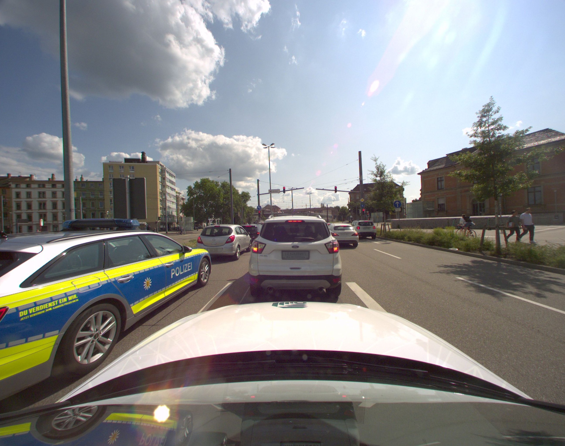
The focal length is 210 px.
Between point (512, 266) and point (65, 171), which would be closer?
point (65, 171)

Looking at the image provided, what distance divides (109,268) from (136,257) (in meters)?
0.82

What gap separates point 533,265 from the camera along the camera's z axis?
656cm

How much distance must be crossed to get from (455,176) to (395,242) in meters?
5.98

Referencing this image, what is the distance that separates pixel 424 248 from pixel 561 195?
34.6 m

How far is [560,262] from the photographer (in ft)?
20.1

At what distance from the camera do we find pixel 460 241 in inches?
393

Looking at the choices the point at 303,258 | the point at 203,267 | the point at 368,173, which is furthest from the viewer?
the point at 368,173

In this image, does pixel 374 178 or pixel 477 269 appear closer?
pixel 477 269

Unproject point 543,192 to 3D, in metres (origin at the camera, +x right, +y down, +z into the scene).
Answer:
(36.33, -4.06, 29.83)

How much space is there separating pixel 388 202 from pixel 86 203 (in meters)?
87.0

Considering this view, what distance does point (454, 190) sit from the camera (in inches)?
1572

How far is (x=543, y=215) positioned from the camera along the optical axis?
82.6 feet

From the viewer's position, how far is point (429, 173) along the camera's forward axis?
144ft

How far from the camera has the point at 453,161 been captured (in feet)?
30.5

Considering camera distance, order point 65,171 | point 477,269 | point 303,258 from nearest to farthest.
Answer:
point 303,258, point 65,171, point 477,269

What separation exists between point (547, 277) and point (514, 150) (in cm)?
518

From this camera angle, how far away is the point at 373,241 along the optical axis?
16.0 meters

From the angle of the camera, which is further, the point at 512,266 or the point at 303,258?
the point at 512,266

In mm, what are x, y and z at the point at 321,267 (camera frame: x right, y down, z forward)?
(609, 781, 3636)

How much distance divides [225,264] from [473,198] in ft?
36.4

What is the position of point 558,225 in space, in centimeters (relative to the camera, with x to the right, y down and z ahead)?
(2821, 36, 2191)

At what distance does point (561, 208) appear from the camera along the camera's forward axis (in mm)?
28469
